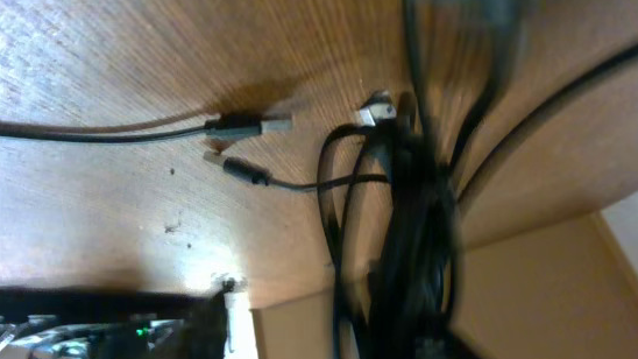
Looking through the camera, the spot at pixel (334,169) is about 235mm away.
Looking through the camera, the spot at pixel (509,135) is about 259mm away.
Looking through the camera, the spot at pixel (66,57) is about 111mm away.
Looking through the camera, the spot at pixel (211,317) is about 76mm away.
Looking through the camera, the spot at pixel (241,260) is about 386mm away.
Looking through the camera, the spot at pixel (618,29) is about 172mm away.
